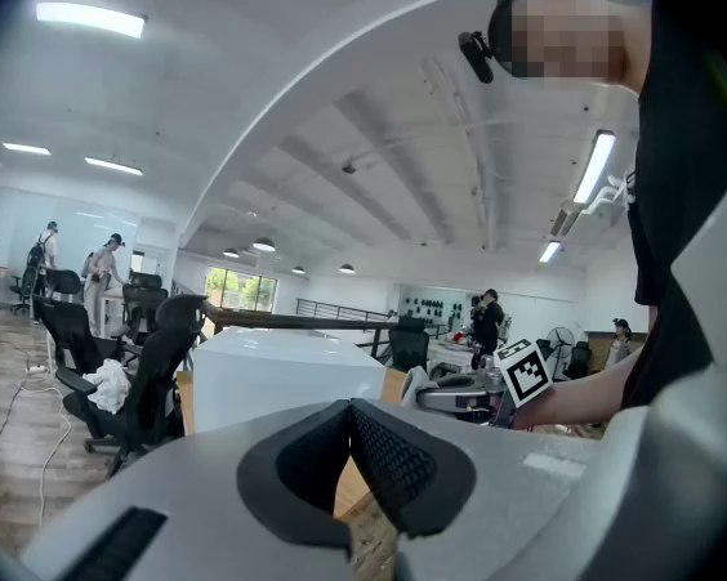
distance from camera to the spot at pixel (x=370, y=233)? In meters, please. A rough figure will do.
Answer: 5.99 meters
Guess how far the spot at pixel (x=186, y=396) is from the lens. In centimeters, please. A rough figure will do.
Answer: 46 centimeters
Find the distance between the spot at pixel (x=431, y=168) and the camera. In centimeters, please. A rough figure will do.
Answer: 292 centimeters
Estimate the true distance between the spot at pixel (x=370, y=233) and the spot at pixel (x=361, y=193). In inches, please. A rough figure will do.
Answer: 73 inches
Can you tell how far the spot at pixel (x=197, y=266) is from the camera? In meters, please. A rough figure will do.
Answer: 5.31 meters
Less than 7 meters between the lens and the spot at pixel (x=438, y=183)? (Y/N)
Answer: Y
